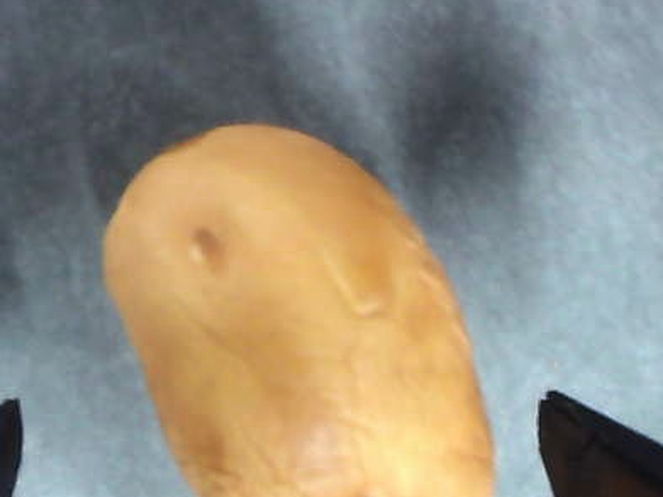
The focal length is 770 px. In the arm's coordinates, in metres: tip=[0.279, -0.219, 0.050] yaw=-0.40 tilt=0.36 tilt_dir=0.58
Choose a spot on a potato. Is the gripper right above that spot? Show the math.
Potato: pixel (304, 368)
Spot straight below the gripper: (282, 421)
Offset right in the picture ≈ 0.000 m
Offset up in the picture ≈ 0.012 m
Picture right, in the arm's axes = (cos(yaw), sin(yaw)) = (cos(-0.40), sin(-0.40)) = (0.921, -0.389)
Picture up, in the arm's axes = (-sin(yaw), cos(yaw)) = (0.389, 0.921)
Move = offset right × picture right + offset up × picture up = 0.000 × (0.921, -0.389) + 0.012 × (0.389, 0.921) = (0.005, 0.011) m
New position = tip + move = (0.279, -0.219) + (0.005, 0.011) = (0.284, -0.208) m
Distance to move = √(0.005² + 0.011²) = 0.012 m
Lined up (within 0.02 m)? 0.012 < 0.02, so yes
